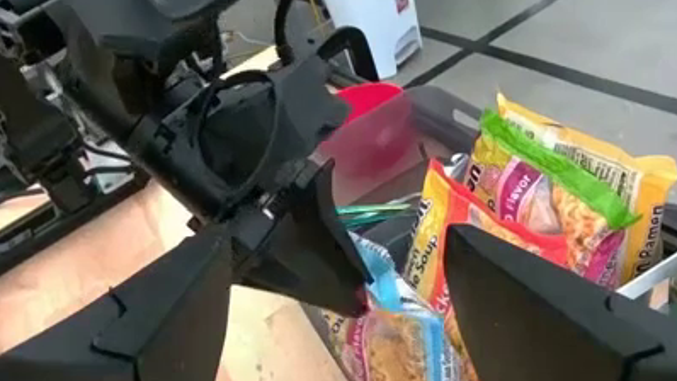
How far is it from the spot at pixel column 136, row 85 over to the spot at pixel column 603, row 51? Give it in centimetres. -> 218.3
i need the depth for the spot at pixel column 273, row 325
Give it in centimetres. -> 47.3
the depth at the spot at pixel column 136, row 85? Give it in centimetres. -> 24.4
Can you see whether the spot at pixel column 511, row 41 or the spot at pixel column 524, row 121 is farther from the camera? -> spot at pixel column 511, row 41
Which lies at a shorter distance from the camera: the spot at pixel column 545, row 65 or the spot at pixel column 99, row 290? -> spot at pixel column 99, row 290
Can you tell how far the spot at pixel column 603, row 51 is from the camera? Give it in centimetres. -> 209.3
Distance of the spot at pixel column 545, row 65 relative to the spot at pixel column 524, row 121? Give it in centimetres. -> 195.1
